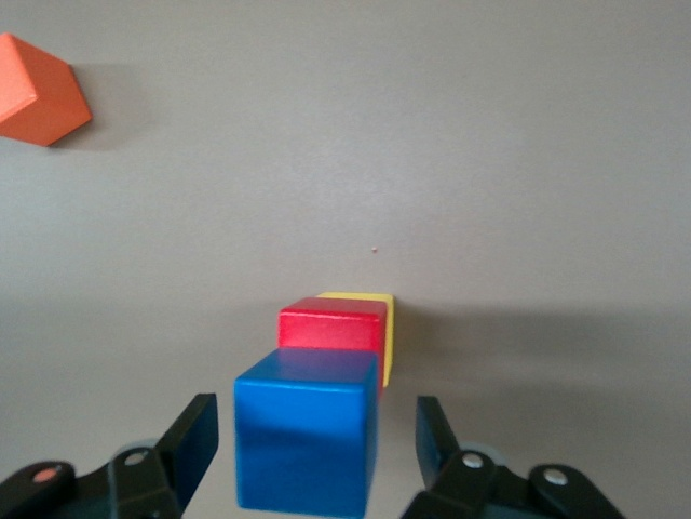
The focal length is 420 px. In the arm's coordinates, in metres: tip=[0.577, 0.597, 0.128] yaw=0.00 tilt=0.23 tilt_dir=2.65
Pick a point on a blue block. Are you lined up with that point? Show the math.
Blue block: at (308, 439)
Spot straight below the gripper: (320, 413)
Gap right in the image ≈ 0.001 m
Gap up in the image ≈ -0.001 m
Image right, in the arm's axes = (cos(yaw), sin(yaw)) = (cos(0.00), sin(0.00)) = (1.000, 0.000)
Image up, in the arm's axes = (-sin(yaw), cos(yaw)) = (0.000, 1.000)
Move = gap right × image right + gap up × image up = 0.001 × (1.000, 0.000) + (-0.001) × (0.000, 1.000) = (0.001, -0.001) m
New position = tip + move = (0.577, 0.597) + (0.001, -0.001) = (0.578, 0.596) m
Length of the move = √(0.001² + (-0.001)²) = 0.001 m
Lined up (within 0.02 m)? 0.001 < 0.02, so yes
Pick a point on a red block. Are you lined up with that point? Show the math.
Red block: at (333, 324)
Spot straight below the gripper: (320, 413)
Gap right in the image ≈ -0.002 m
Gap up in the image ≈ 0.030 m
Image right, in the arm's axes = (cos(yaw), sin(yaw)) = (cos(0.00), sin(0.00)) = (1.000, 0.000)
Image up, in the arm's axes = (-sin(yaw), cos(yaw)) = (0.000, 1.000)
Move = gap right × image right + gap up × image up = -0.002 × (1.000, 0.000) + 0.030 × (0.000, 1.000) = (-0.002, 0.030) m
New position = tip + move = (0.577, 0.597) + (-0.002, 0.030) = (0.575, 0.627) m
Length of the move = √((-0.002)² + 0.030²) = 0.030 m
Lined up (within 0.02 m)? 0.030 ≥ 0.02, so no
